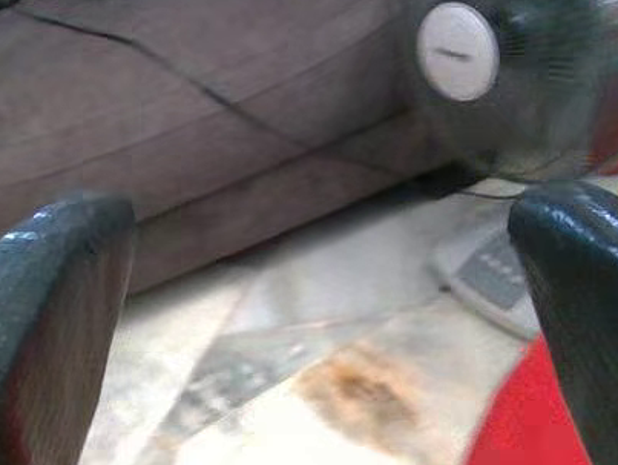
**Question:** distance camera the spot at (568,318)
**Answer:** 88mm

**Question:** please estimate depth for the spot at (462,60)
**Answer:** 639mm

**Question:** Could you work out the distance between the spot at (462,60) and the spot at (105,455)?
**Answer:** 654mm

